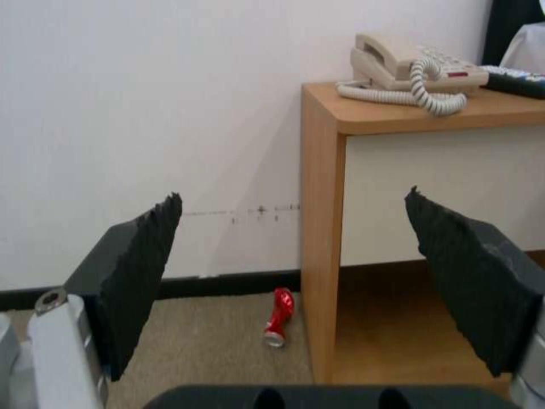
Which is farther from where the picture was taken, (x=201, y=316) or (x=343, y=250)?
(x=201, y=316)

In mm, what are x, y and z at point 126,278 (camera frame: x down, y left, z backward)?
(16, 44, -82)

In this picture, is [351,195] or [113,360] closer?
[113,360]

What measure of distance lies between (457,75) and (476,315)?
429 mm

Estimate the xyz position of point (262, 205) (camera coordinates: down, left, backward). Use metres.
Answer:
(-0.003, 0.028, -0.744)

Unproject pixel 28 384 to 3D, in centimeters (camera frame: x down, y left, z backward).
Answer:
(3.1, 5.8, -6.5)

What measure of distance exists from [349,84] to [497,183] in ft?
0.822

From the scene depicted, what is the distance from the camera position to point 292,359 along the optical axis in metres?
0.673

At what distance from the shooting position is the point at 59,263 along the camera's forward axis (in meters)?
0.762

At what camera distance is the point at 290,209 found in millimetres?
752

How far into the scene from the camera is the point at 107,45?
60.4 cm

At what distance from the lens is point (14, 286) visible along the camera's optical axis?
0.777 meters

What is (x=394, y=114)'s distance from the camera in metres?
0.368

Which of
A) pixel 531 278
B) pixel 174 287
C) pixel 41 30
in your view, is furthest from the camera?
pixel 174 287

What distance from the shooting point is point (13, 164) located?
670 mm

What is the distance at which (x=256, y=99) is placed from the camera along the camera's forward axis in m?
0.656

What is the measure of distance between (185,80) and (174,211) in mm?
582

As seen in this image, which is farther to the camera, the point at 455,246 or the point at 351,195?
the point at 351,195

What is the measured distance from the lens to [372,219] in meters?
0.402

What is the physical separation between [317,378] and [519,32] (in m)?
0.687

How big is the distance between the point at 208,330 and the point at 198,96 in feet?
1.464

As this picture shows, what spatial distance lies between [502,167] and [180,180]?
0.645 m

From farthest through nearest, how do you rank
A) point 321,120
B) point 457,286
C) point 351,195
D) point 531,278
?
point 321,120 > point 351,195 > point 457,286 > point 531,278
